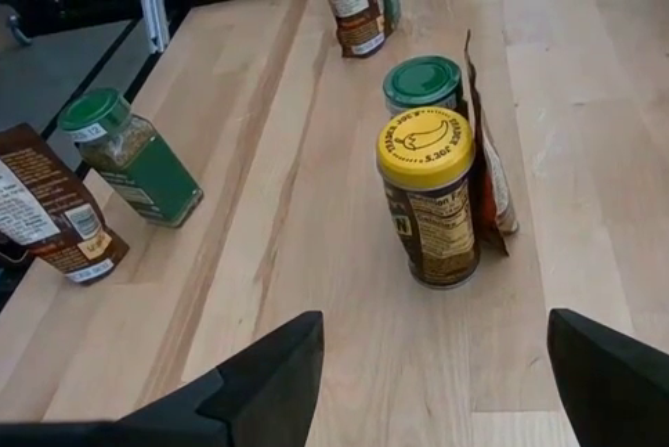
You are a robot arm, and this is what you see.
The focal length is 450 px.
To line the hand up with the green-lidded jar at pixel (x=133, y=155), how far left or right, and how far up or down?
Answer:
19.8 centimeters left and 0.8 centimeters up to line up with the green-lidded jar at pixel (x=133, y=155).
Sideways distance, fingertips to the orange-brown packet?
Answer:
25.9 centimeters left, approximately.
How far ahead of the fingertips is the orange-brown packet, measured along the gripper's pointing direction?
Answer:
20.6 centimeters.
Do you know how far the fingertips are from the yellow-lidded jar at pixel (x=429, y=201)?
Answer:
Estimated at 12.2 centimeters.
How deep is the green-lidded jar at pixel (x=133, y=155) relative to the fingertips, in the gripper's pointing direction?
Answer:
Roughly 22.7 centimeters ahead of the tips.
